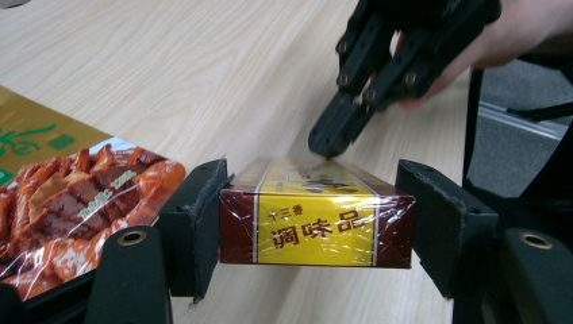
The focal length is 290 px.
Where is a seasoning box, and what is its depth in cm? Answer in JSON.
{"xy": [312, 213], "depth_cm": 7.2}
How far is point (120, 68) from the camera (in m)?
0.279
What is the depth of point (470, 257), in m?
0.064
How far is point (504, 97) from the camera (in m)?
1.203
